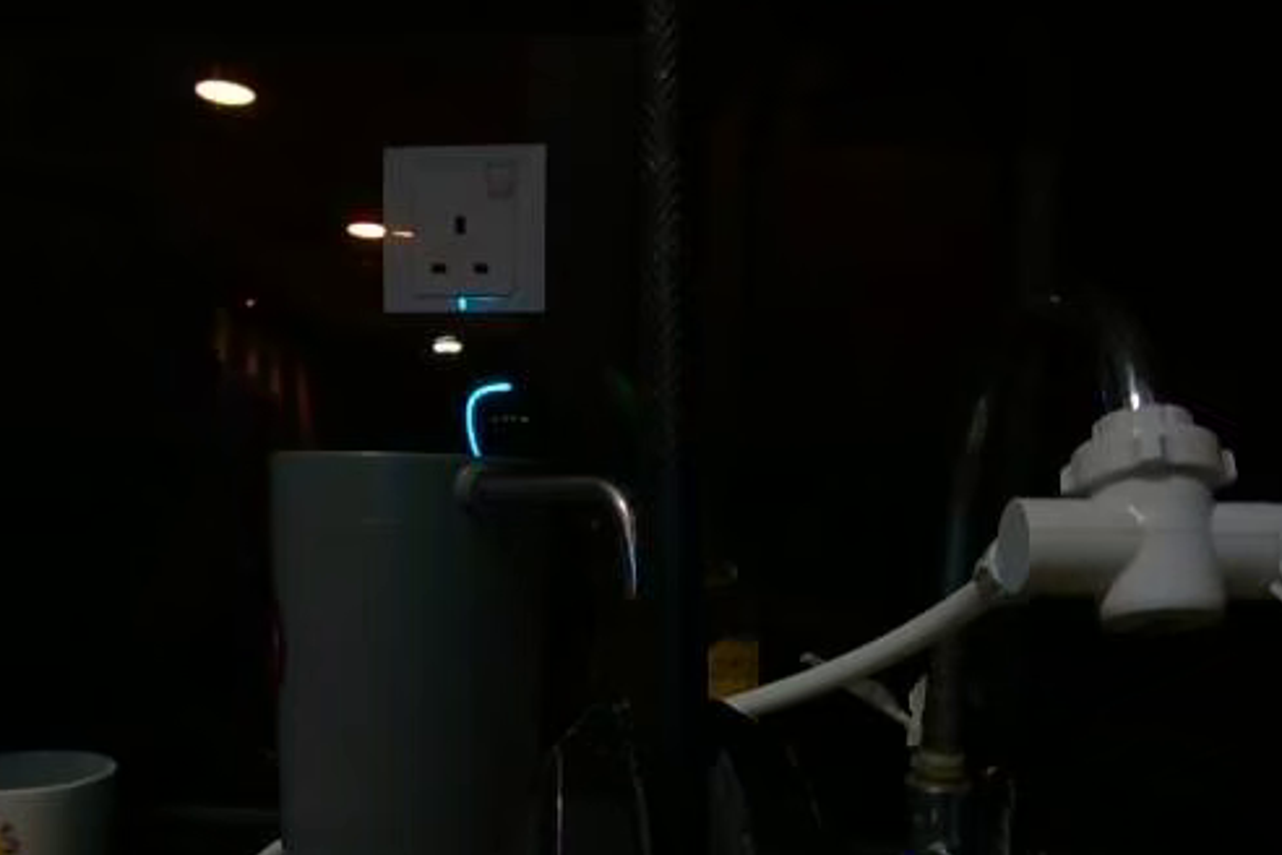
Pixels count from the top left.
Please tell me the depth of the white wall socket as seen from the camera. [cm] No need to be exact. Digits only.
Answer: 51
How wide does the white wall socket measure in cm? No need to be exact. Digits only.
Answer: 8
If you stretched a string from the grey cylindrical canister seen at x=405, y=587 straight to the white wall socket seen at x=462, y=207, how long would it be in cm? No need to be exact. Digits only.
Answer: 21
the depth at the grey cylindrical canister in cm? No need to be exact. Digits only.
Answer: 42
